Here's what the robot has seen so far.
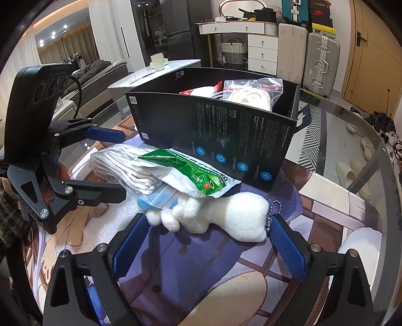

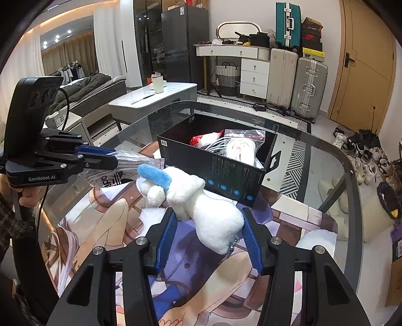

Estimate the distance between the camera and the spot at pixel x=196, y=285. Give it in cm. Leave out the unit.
15.2
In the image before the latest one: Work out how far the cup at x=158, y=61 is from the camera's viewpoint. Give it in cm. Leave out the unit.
80.6
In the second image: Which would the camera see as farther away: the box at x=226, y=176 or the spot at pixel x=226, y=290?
box at x=226, y=176
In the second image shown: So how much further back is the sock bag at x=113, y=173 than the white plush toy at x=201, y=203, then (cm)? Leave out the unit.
5.7
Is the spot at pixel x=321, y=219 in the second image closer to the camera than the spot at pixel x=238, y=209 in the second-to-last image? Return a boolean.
false
